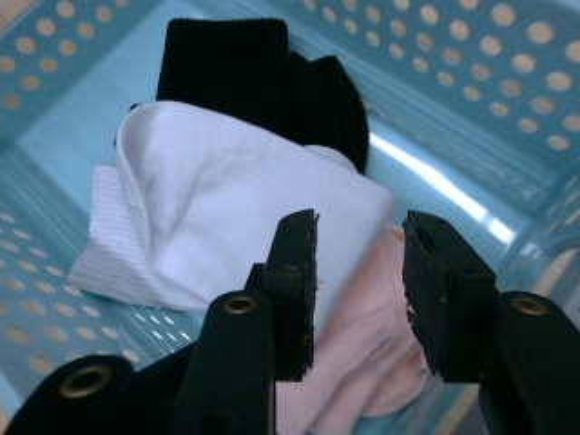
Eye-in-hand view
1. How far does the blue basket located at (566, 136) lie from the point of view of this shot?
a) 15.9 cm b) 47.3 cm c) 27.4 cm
a
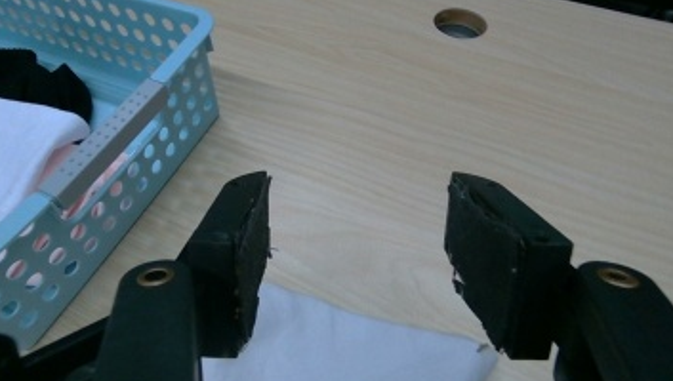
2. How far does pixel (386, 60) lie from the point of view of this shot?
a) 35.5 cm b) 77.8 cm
a
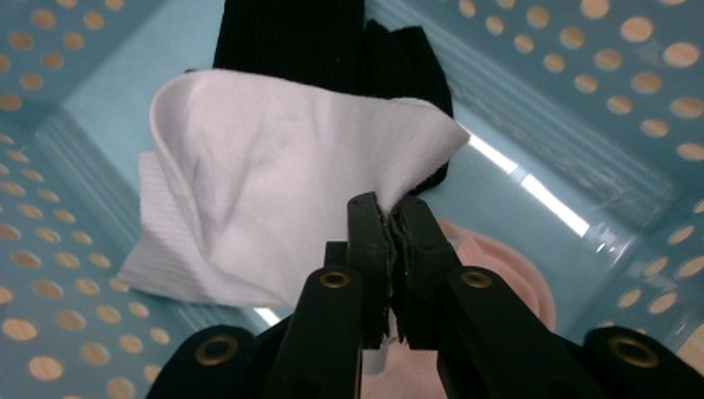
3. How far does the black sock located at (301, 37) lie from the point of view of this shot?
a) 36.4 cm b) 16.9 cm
b
